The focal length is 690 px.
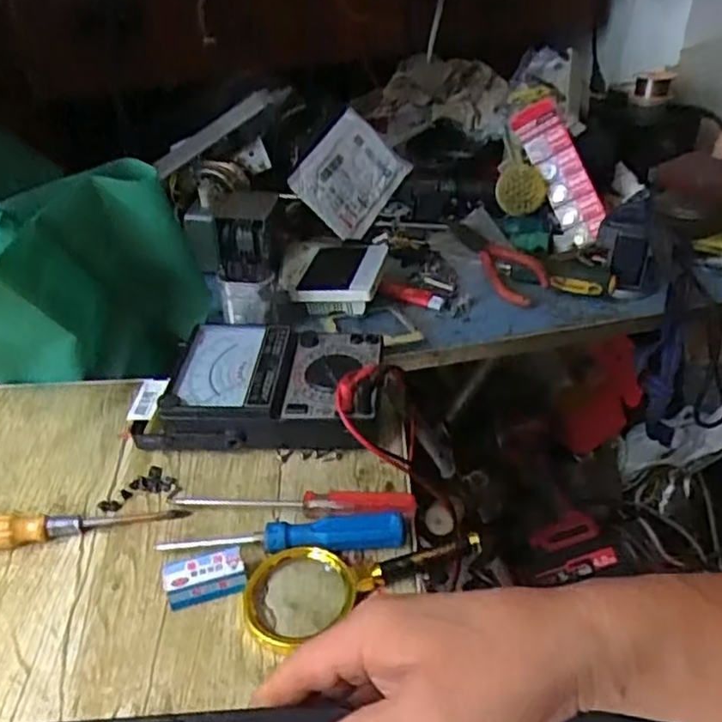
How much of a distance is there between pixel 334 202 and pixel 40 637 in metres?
0.546

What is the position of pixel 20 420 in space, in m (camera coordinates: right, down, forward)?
(-0.289, 0.050, 0.582)

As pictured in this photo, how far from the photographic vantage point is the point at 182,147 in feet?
2.925

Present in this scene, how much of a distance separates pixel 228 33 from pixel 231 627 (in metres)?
0.638

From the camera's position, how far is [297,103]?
0.830 metres

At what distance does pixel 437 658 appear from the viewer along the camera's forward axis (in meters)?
0.280

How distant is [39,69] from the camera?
82.9 cm

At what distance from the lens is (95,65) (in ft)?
2.655

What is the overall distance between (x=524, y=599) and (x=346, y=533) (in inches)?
6.77

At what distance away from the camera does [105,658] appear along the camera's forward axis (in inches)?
15.87

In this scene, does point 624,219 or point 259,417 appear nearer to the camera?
point 259,417

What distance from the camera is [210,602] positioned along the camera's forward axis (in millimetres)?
428

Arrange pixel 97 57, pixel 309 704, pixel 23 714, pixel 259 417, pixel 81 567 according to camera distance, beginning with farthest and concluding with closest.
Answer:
pixel 97 57
pixel 259 417
pixel 81 567
pixel 23 714
pixel 309 704

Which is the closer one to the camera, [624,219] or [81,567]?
[81,567]

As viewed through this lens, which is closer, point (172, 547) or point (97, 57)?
point (172, 547)

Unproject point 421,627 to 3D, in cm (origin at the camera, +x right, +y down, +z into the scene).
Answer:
(2.5, 11.2, 29.0)

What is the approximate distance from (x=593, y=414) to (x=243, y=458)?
0.655 metres

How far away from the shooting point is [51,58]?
0.814 meters

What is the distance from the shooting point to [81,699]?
385mm

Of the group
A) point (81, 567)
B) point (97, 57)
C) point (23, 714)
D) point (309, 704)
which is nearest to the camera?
point (309, 704)

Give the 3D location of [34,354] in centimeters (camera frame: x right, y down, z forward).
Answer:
(-27.3, -0.5, 57.5)

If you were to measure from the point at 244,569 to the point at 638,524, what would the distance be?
68.6 centimetres

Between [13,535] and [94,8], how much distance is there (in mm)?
586
